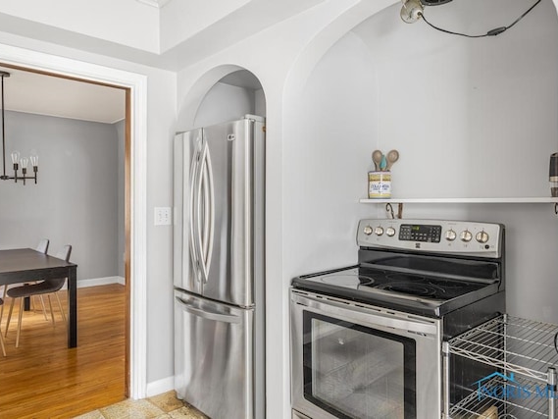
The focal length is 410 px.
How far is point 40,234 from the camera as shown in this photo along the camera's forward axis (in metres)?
5.57

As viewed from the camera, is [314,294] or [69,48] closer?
[314,294]

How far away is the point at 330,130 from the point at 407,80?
57cm

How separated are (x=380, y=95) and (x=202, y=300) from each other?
63.0 inches

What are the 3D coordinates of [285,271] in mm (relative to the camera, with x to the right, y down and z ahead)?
(32, 295, 1977)

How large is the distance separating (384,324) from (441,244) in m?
0.62

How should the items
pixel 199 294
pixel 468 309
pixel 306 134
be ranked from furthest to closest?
pixel 199 294
pixel 306 134
pixel 468 309

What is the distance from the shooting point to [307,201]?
2.07 meters

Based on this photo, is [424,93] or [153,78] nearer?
[424,93]

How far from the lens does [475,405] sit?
1.66m

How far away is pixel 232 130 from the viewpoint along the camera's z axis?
7.06ft

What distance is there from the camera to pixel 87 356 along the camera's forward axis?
11.0ft

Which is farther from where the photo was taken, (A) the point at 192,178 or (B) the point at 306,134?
(A) the point at 192,178

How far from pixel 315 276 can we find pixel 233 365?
25.9 inches

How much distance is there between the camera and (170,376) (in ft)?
9.12

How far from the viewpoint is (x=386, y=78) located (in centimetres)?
243

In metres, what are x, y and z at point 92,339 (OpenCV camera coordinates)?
(-1.72, 1.20, 3.77)

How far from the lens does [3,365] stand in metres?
3.15

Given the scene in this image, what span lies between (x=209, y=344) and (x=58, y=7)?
195 cm

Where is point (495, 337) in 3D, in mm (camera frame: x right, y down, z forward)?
(953, 561, 1844)

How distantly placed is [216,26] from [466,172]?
1.45m

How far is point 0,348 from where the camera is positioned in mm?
3523

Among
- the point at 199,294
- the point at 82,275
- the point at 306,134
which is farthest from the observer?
the point at 82,275
